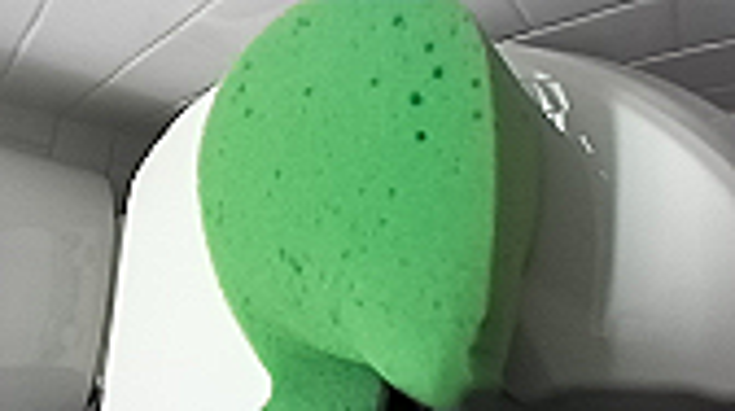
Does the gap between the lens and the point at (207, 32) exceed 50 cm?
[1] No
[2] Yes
1
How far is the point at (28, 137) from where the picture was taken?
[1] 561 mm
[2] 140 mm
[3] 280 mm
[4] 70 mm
1
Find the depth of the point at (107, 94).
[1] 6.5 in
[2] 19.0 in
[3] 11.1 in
2
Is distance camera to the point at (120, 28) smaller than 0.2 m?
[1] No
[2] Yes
1
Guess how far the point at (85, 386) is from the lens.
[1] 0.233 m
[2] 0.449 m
2
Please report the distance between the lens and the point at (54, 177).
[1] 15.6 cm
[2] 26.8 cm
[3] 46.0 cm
3
